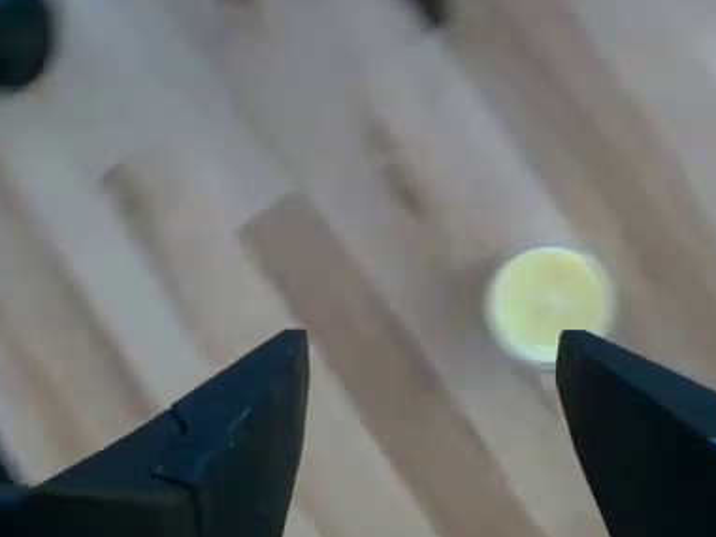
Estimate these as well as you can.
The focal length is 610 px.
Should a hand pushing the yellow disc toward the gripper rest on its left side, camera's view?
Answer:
No.
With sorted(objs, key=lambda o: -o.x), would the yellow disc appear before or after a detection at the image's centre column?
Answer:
Before.
